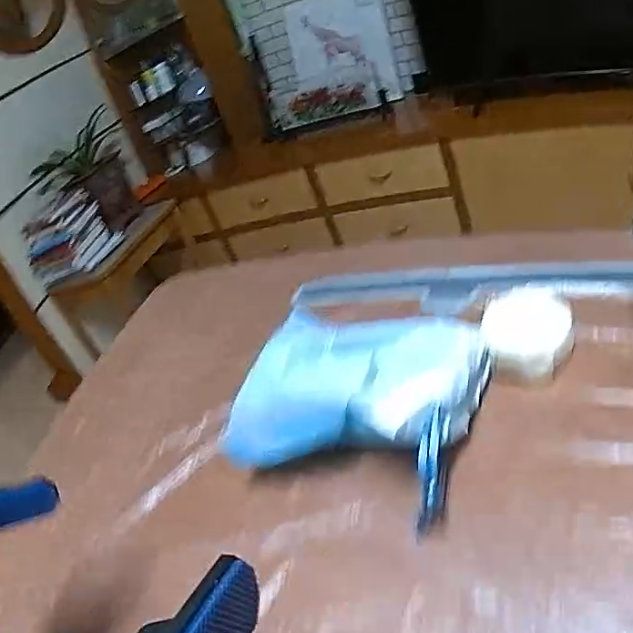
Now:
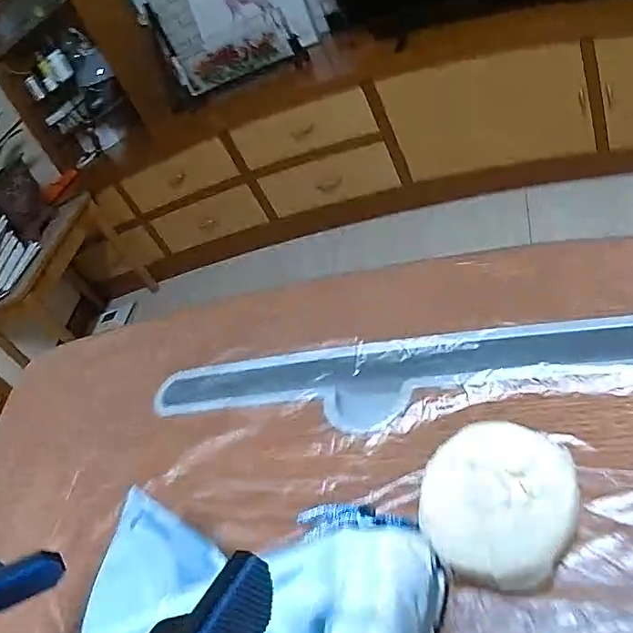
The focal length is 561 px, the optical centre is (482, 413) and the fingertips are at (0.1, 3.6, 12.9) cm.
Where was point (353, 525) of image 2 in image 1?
[442, 326]
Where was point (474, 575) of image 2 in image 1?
[508, 359]
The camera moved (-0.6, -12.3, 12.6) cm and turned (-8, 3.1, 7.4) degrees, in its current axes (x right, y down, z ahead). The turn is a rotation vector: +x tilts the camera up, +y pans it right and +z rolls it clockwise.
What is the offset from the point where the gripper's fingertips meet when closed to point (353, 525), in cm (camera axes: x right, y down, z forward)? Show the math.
Match in image 1: (442, 326)
Lens distortion: small
With the camera's turn undone = (442, 326) rotated by (8, -3.1, -7.4) degrees = (393, 251)
Disparity in y = 251 − 525 = -274 px
Pixels from centre = 251 − 413 = -162 px
Depth = (focal length × move down − pixels from centre × move ahead) / disparity = (561 × (-12.3) − (-162) × 12.6) / (-274) = (-6900.3 − (-2041.2)) / (-274) = -4859.1 / (-274) = 17.7 cm
Right of the camera = (x − centre x) × depth / focal length = (353 − 482) × 17.7 / 561 = -4.1 cm
Down from the camera = (y − centre y) × depth / focal length = (525 − 413) × 17.7 / 561 = 3.5 cm
Offset = (right, down, depth) − fingertips = (-4.1, 3.5, 17.7) − (0.1, 3.6, 12.9) = (-4.2, -0.1, 4.8) cm
Would the fingertips close on that exact spot? no
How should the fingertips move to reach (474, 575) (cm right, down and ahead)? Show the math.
Match in image 1: (508, 359)
Lens distortion: small
With the camera's turn undone = (508, 359) rotated by (8, -3.1, -7.4) degrees = (465, 278)
Disparity in y = 278 − 575 = -297 px
Pixels from centre = 278 − 413 = -135 px
Depth = (focal length × move down − pixels from centre × move ahead) / disparity = (561 × (-12.3) − (-135) × 12.6) / (-297) = (-6900.3 − (-1701)) / (-297) = -5199.3 / (-297) = 17.5 cm
Right of the camera ≈ -0.3 cm
Down from the camera ≈ 5.2 cm
Offset = (right, down, depth) − fingertips = (-0.3, 5.2, 17.5) − (0.1, 3.6, 12.9) = (-0.4, 1.6, 4.6) cm
Would the fingertips close on that exact spot? no
